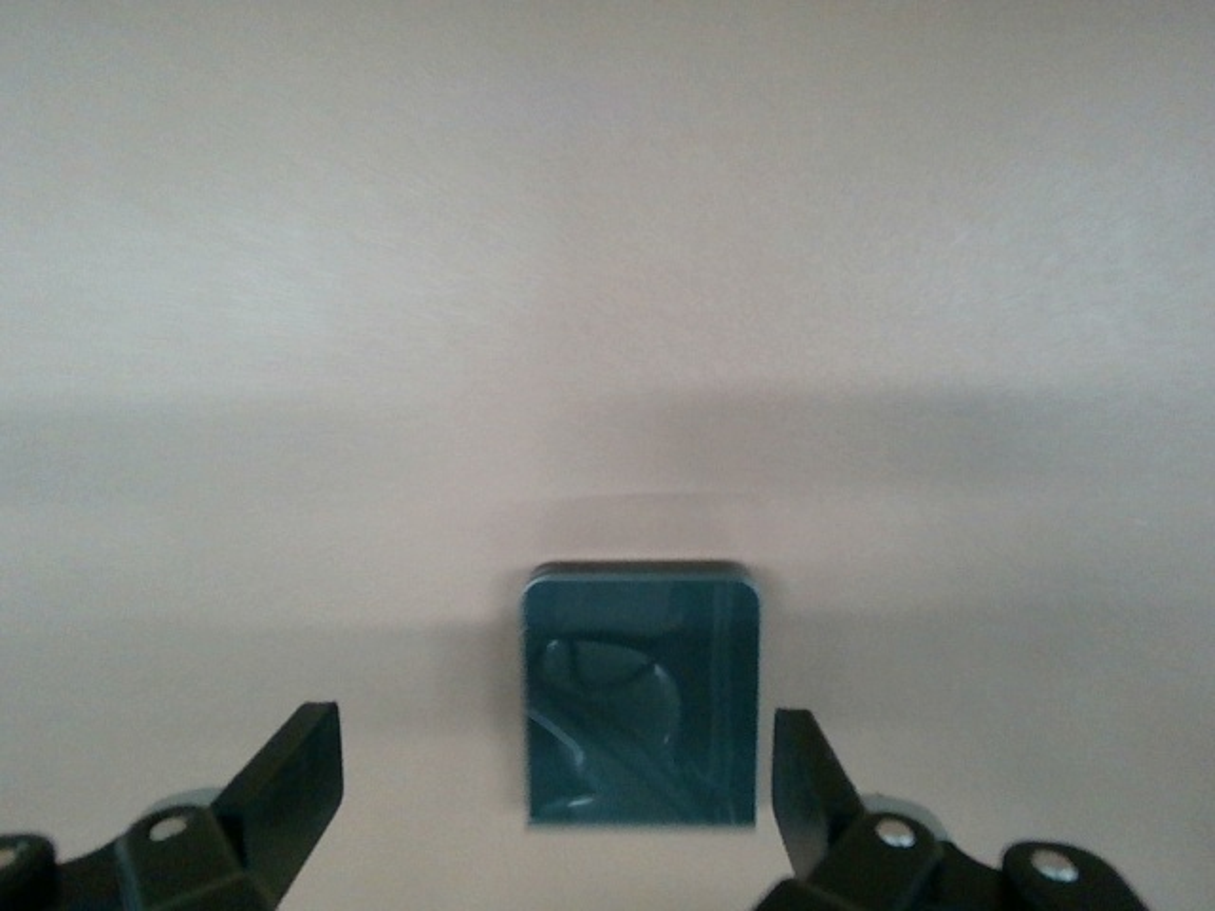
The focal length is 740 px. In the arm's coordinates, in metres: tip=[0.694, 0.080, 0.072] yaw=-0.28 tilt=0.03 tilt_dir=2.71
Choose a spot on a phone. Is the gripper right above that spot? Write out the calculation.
Phone: pixel (644, 693)
Going straight down, the gripper lands at: (582, 628)
Gap right in the image ~ 0.019 m
Gap up in the image ~ -0.022 m
Image right, in the arm's axes = (cos(yaw), sin(yaw)) = (cos(-0.28), sin(-0.28)) = (0.961, -0.276)
Image up, in the arm's axes = (-sin(yaw), cos(yaw)) = (0.276, 0.961)
Move = gap right * image right + gap up * image up = 0.019 * (0.961, -0.276) + (-0.022) * (0.276, 0.961) = (0.012, -0.026) m
New position = tip + move = (0.694, 0.080) + (0.012, -0.026) = (0.706, 0.054) m
Distance to move = sqrt(0.012**2 + (-0.026)**2) = 0.029 m
Lined up (within 0.02 m)? 0.029 >= 0.02, so no
